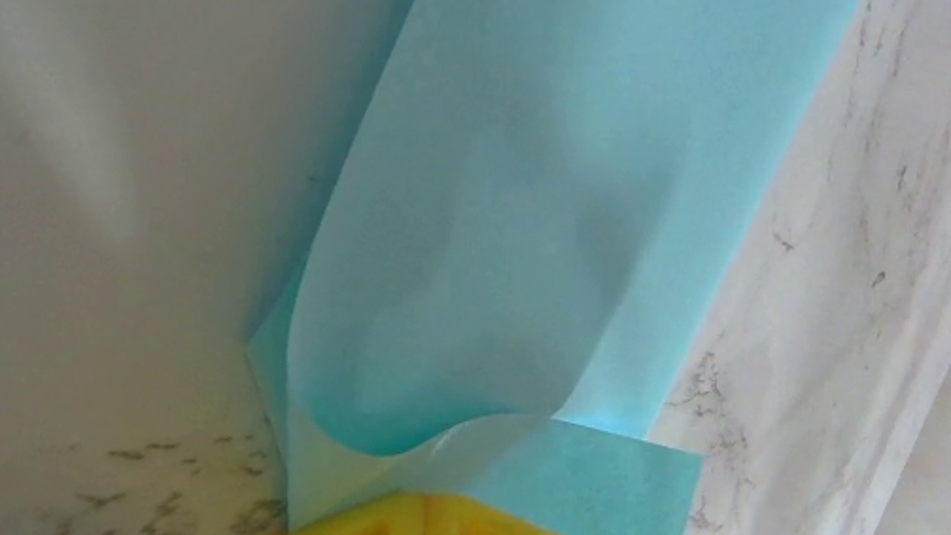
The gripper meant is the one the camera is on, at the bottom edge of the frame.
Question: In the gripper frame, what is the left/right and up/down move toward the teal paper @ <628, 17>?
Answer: right 0.025 m and up 0.059 m

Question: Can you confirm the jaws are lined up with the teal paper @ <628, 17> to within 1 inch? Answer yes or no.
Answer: no

